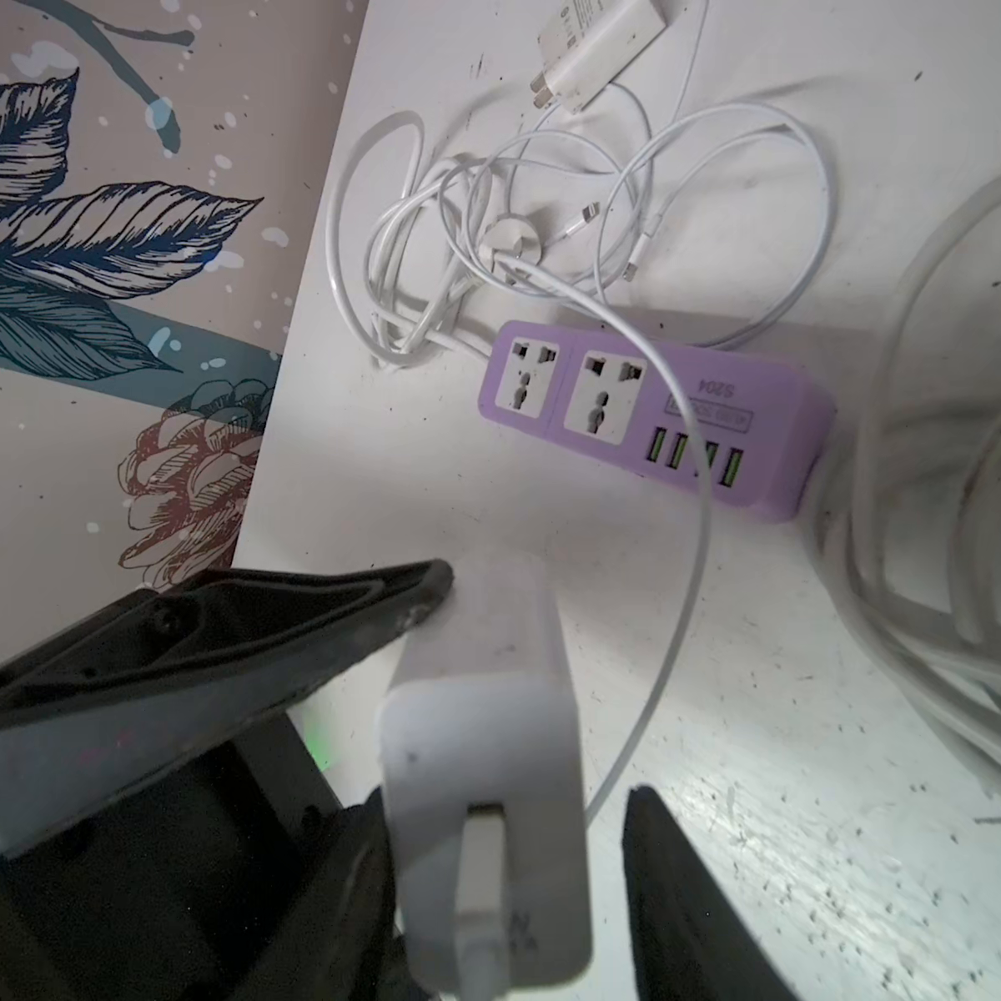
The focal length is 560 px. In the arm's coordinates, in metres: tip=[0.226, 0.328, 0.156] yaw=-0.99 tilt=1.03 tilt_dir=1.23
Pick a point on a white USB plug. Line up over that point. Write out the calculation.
White USB plug: pixel (484, 866)
Spot straight below the gripper: (506, 812)
Error right in the picture ≈ 0.013 m (measured parallel to the ground, though from here the point appears left of the landing spot)
Error up in the picture ≈ -0.002 m
Picture right, in the arm's axes = (cos(yaw), sin(yaw)) = (cos(-0.99), sin(-0.99)) = (0.549, -0.836)
Picture up, in the arm's axes = (-sin(yaw), cos(yaw)) = (0.836, 0.549)
Move = error right × picture right + error up × picture up = 0.013 × (0.549, -0.836) + (-0.002) × (0.836, 0.549) = (0.005, -0.012) m
Goal = tip + move = (0.226, 0.328) + (0.005, -0.012) = (0.231, 0.316) m
Distance to move = √(0.005² + (-0.012)²) = 0.013 m
Lined up already (within 0.02 m)? 0.013 < 0.02, so yes
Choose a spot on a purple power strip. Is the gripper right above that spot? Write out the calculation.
Purple power strip: pixel (651, 415)
Spot straight below the gripper: (506, 812)
Error right in the picture ≈ -0.029 m (measured parallel to the ground, though from here the point appears right of the landing spot)
Error up in the picture ≈ 0.110 m
Picture right, in the arm's axes = (cos(yaw), sin(yaw)) = (cos(-0.99), sin(-0.99)) = (0.549, -0.836)
Picture up, in the arm's axes = (-sin(yaw), cos(yaw)) = (0.836, 0.549)
Move = error right × picture right + error up × picture up = -0.029 × (0.549, -0.836) + 0.110 × (0.836, 0.549) = (0.076, 0.085) m
Goal = tip + move = (0.226, 0.328) + (0.076, 0.085) = (0.302, 0.413) m
Distance to move = √(0.076² + 0.085²) = 0.114 m
Lined up (within 0.02 m)? 0.114 ≥ 0.02, so no
